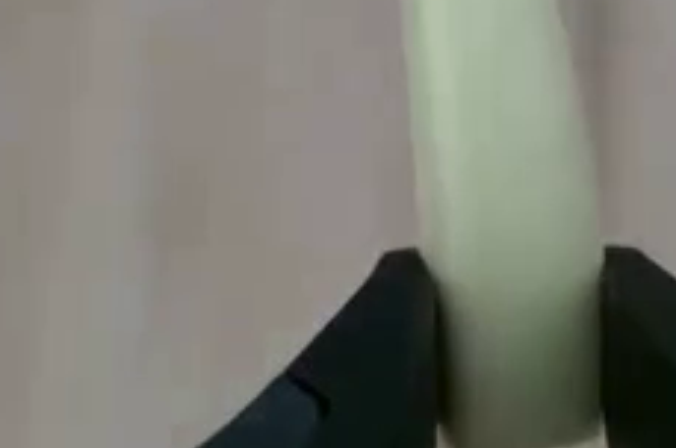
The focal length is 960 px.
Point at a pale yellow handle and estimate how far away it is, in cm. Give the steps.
Location: (503, 140)
Endpoints: (407, 20), (556, 4)
Apparent span = √((556 − 407)² + (20 − 4)²) = 150 px
Actual span ≈ 1.8 cm
Depth = focal length × actual span / apparent span = 960 × 1.8 / 150 = 11.5 cm
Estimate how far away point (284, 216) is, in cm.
23.2
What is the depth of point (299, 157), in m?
0.236
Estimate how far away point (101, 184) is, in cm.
25.0
